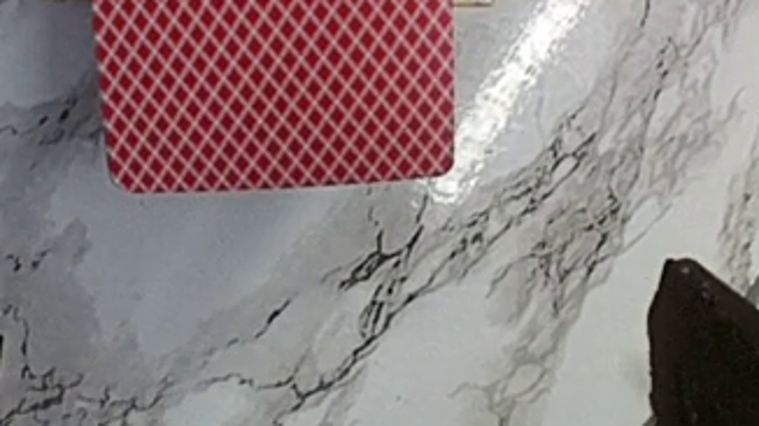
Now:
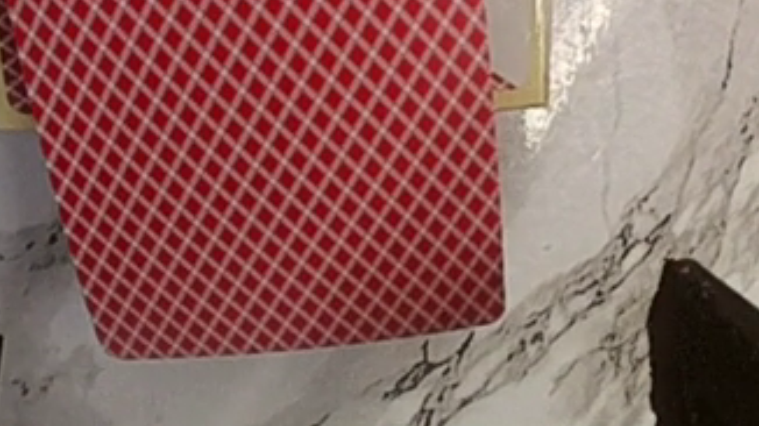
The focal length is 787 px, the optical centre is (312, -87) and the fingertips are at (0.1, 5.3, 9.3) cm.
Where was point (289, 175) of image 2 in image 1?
[279, 42]
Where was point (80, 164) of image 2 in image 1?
[112, 23]
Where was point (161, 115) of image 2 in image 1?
out of view
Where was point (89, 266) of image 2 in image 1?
[116, 101]
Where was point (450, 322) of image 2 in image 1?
[409, 171]
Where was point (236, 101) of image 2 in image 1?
out of view
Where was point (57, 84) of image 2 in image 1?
out of view
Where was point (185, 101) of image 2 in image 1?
out of view
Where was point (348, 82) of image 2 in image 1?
out of view
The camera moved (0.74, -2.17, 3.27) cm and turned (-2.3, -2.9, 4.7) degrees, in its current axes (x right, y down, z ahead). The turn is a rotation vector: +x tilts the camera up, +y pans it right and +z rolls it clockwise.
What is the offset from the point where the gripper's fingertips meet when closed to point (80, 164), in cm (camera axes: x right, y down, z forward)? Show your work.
Match in image 1: (112, 23)
Lens distortion: too large to triangulate
Depth by eye ~ 10.3 cm
Right of the camera ~ -3.2 cm
Down from the camera ~ 3.5 cm
Offset = (right, down, depth) - fingertips = (-3.2, 3.5, 10.3) - (0.1, 5.3, 9.3) = (-3.3, -1.8, 1.0) cm
Between the fingers? no
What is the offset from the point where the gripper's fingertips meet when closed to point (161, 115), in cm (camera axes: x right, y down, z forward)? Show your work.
Match in image 1: out of view, so can't triangulate
Depth by eye ~ 10.2 cm
Right of the camera = (x - centre x) * depth / focal length = (161 - 312) * 10.2 / 787 = -2.0 cm
Down from the camera = (y - centre y) * depth / focal length = (115 - (-87)) * 10.2 / 787 = 2.6 cm
Offset = (right, down, depth) - fingertips = (-2.0, 2.6, 10.2) - (0.1, 5.3, 9.3) = (-2.1, -2.7, 0.9) cm
Between the fingers? no
